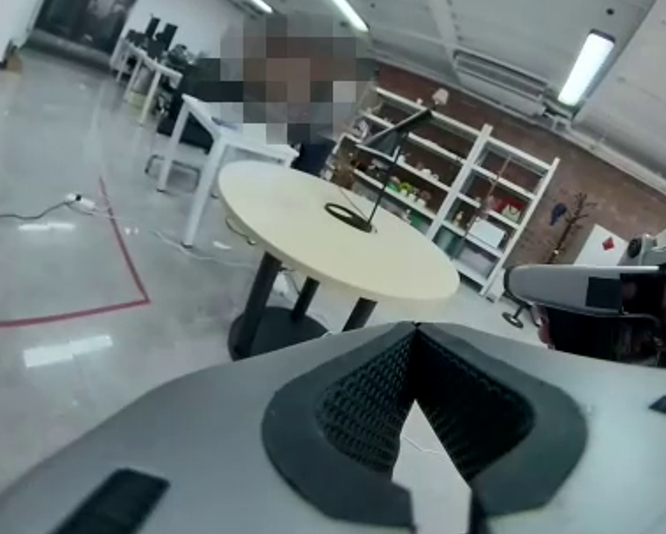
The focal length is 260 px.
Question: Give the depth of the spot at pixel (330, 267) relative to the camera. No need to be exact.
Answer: 0.6 m.

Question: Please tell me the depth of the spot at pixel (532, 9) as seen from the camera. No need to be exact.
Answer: 1.1 m.

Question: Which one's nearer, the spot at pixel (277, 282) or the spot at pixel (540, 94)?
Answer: The spot at pixel (277, 282).

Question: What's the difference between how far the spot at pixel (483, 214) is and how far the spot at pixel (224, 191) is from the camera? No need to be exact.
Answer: 1.9 m.

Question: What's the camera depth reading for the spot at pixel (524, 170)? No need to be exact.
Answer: 2.9 m.

